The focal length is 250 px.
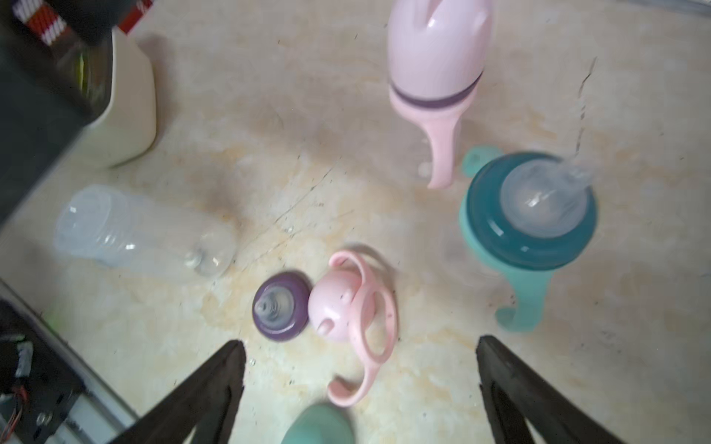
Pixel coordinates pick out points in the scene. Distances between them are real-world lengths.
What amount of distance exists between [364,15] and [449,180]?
0.34 metres

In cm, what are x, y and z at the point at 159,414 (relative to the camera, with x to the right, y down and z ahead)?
(-5.0, 4.6, 6.3)

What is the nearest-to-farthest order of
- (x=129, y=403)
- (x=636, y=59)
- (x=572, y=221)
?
(x=572, y=221) < (x=129, y=403) < (x=636, y=59)

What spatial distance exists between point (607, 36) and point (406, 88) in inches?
14.28

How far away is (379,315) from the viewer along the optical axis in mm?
269

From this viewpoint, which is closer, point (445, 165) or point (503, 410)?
point (503, 410)

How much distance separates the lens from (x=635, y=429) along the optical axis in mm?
215

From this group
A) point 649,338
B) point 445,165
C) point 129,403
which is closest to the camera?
point 445,165

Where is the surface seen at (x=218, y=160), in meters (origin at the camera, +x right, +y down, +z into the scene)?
(-0.203, -0.078, 0.361)

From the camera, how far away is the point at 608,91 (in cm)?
30.7

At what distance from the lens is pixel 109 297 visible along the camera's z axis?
1.056 feet

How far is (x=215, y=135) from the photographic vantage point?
1.227 feet

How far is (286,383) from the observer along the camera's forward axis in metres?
0.26

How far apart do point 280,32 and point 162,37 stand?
0.24 meters

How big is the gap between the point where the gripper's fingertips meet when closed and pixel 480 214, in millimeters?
104

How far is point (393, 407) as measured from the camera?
24.3cm

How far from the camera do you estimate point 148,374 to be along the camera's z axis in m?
0.29

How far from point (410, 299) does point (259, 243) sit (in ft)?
0.64

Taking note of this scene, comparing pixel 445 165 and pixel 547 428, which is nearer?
pixel 547 428

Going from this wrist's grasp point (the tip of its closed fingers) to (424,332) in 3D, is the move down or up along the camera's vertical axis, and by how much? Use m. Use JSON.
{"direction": "down", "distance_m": 0.060}

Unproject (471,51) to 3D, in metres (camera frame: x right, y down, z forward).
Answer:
(0.068, -0.094, 0.150)

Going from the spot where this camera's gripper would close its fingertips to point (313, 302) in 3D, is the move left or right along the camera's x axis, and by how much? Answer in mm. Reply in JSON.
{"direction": "left", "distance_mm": 43}

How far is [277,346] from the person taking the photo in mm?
275

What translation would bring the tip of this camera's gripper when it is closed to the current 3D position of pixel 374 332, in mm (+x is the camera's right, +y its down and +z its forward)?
(17, 62, 170)

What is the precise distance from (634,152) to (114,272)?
656mm

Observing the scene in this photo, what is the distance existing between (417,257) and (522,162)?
0.16m

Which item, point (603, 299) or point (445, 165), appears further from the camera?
point (603, 299)
